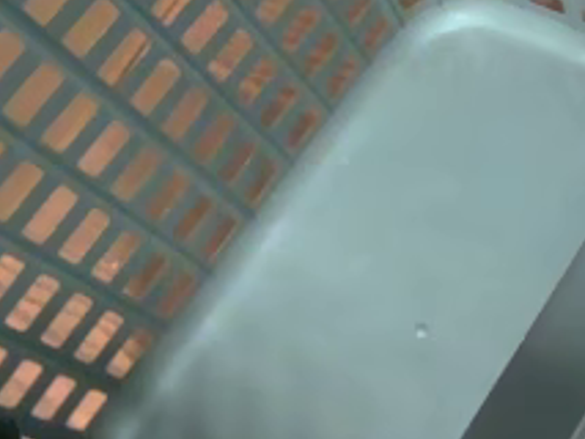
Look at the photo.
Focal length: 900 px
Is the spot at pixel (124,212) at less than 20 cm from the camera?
No
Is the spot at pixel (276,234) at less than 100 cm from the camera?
Yes
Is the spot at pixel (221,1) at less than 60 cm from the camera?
Yes
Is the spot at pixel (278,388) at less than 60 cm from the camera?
Yes
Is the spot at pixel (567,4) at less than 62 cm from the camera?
Yes
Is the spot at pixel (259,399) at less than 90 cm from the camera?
Yes
